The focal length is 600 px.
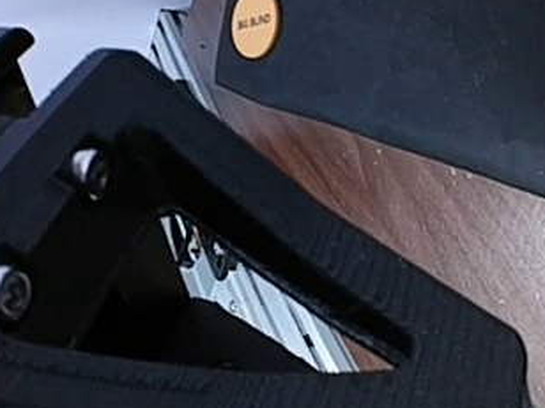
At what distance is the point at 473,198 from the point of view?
25.4cm

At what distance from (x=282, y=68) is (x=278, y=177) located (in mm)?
297

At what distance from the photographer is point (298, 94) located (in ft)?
1.165

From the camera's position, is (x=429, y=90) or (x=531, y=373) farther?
(x=429, y=90)

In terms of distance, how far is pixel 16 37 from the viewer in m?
0.101

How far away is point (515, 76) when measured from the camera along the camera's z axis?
0.711ft

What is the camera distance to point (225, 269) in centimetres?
47.1

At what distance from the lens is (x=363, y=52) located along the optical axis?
11.87 inches

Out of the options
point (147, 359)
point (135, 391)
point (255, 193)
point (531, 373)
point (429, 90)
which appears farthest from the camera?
point (429, 90)

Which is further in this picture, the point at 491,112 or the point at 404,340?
the point at 491,112

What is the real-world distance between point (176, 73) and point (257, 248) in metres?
0.533

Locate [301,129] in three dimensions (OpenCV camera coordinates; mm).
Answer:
(19, -47, 380)

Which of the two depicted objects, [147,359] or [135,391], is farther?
[147,359]

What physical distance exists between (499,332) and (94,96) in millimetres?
68

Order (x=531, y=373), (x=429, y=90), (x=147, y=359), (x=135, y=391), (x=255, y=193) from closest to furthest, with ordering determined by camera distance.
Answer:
(x=135, y=391)
(x=255, y=193)
(x=147, y=359)
(x=531, y=373)
(x=429, y=90)

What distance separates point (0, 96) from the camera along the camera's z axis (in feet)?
0.324

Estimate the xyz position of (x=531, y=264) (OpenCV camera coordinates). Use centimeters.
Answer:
(10.3, 2.5, 22.5)

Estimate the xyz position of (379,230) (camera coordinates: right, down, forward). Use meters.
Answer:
(0.056, 0.014, 0.314)

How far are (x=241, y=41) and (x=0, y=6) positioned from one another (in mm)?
335

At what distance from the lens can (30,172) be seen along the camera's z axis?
80 mm

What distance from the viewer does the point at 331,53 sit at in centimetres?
32.7

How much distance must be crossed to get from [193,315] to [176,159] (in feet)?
0.211
